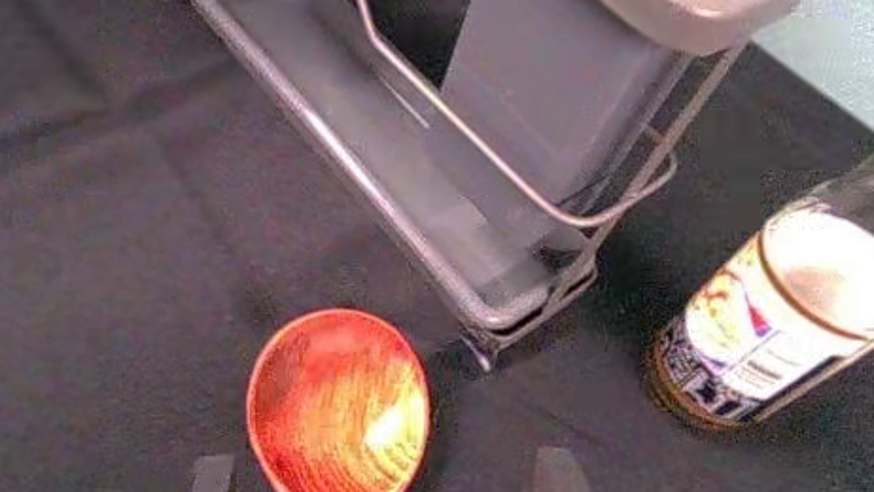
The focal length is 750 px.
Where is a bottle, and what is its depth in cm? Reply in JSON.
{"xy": [839, 271], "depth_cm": 21.1}
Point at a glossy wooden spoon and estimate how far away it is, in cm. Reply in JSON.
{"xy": [339, 398], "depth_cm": 25.6}
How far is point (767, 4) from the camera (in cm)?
17.8
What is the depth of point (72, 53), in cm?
35.2
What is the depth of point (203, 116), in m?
0.34
